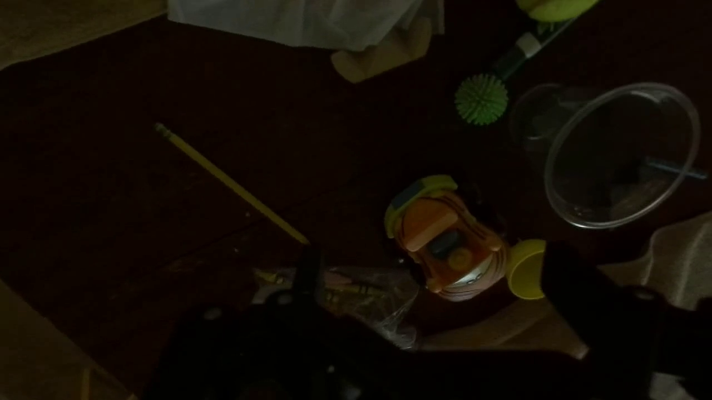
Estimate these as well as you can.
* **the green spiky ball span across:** 3.9 cm.
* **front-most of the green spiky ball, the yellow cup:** The green spiky ball.
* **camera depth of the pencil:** 34.9 cm.
